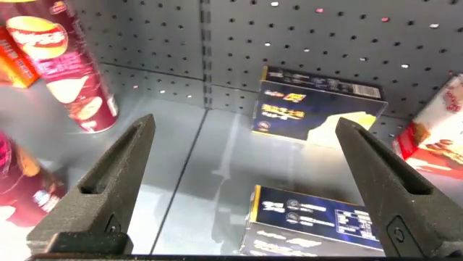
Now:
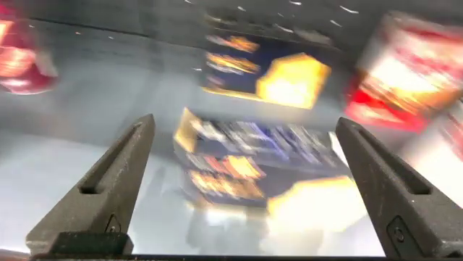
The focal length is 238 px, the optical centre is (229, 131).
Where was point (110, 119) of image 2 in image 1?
[168, 160]
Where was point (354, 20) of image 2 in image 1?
[406, 75]
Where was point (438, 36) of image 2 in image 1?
out of view
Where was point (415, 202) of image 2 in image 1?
on the gripper
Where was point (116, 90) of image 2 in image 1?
[172, 130]
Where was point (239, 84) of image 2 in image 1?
[286, 128]
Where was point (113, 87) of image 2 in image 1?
[170, 126]
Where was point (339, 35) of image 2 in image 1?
[390, 88]
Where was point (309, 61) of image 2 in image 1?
[358, 113]
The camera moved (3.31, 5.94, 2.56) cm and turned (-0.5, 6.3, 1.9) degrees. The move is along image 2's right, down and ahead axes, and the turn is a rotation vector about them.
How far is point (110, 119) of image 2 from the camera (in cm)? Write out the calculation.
In image 1: (168, 160)
Lens distortion: small
Without the rotation = (168, 160) rotated by (0.5, -6.3, -1.9) degrees = (140, 161)
Disparity in y = 161 - 119 = 42 px
Pixels from centre = 161 - 131 = 30 px
Depth = (focal length × move down - pixels from centre × move ahead) / disparity = (238 × 5.94 - 30 × 2.56) / 42 = (1413.72 - 76.8) / 42 = 1336.92 / 42 = 31.8 cm
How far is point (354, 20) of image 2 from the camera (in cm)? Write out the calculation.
In image 1: (406, 75)
Lens distortion: small
Without the rotation = (406, 75) rotated by (0.5, -6.3, -1.9) degrees = (367, 72)
Disparity in y = 72 - 20 = 52 px
Pixels from centre = 72 - 131 = -59 px
Depth = (focal length × move down - pixels from centre × move ahead) / disparity = (238 × 5.94 - (-59) × 2.56) / 52 = (1413.72 - (-151.04)) / 52 = 1564.76 / 52 = 30.1 cm
